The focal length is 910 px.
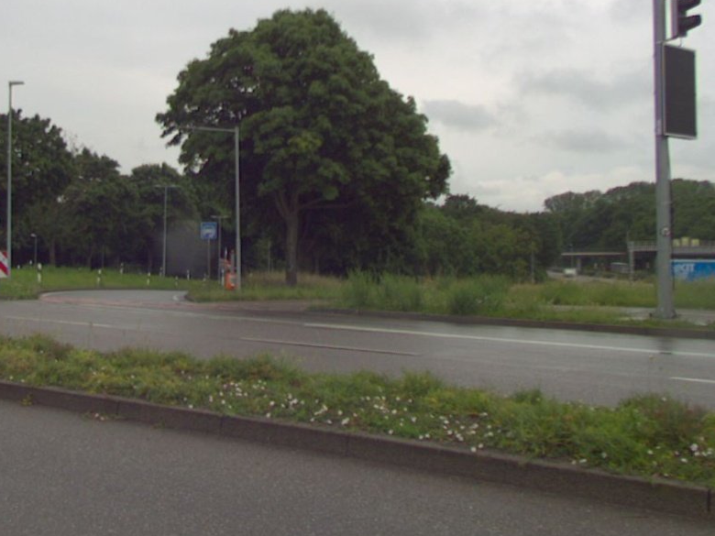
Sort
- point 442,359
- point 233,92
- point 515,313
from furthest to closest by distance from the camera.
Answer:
point 233,92, point 515,313, point 442,359

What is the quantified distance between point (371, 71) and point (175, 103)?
883 centimetres

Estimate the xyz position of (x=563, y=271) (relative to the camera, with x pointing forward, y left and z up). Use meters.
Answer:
(31.30, -6.36, -0.06)

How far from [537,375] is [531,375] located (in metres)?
0.07

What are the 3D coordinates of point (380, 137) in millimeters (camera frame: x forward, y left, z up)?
(38632, -915, 5255)

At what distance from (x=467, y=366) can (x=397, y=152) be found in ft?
103

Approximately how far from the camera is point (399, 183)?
38.4m

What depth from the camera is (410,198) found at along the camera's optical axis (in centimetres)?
4280

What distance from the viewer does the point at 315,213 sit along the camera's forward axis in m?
49.3

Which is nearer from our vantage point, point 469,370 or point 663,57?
point 469,370

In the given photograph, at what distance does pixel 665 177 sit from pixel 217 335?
948 centimetres

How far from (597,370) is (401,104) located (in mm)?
30381

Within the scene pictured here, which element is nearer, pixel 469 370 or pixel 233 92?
pixel 469 370

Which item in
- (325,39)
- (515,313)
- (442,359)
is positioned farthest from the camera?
(325,39)

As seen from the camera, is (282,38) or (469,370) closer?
(469,370)

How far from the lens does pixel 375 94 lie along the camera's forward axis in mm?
38695

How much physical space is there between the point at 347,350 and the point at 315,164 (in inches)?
959

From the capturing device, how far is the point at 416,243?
163 ft

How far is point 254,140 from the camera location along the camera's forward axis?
3698cm

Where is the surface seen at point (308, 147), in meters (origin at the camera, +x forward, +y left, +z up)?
(35.84, 1.92, 4.56)

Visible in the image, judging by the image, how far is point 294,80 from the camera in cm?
3879

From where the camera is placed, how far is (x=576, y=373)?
1071 cm

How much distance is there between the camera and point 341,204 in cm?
4455
